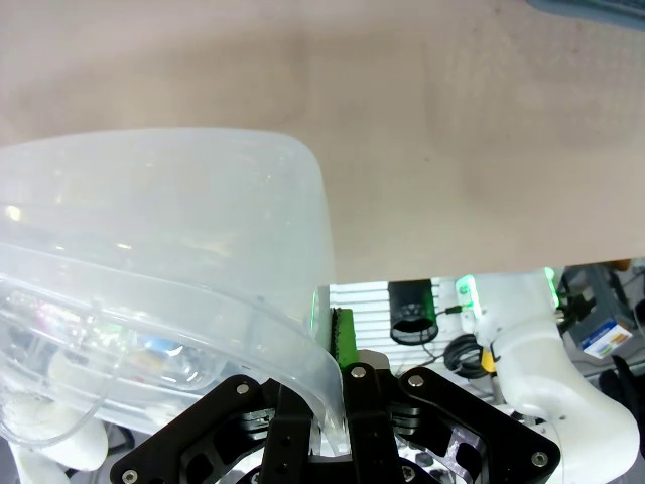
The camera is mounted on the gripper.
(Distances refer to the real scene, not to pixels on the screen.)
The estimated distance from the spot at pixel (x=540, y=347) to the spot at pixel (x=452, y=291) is 20 cm.
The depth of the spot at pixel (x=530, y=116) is 27 cm.
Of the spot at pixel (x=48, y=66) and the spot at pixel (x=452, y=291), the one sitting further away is the spot at pixel (x=452, y=291).
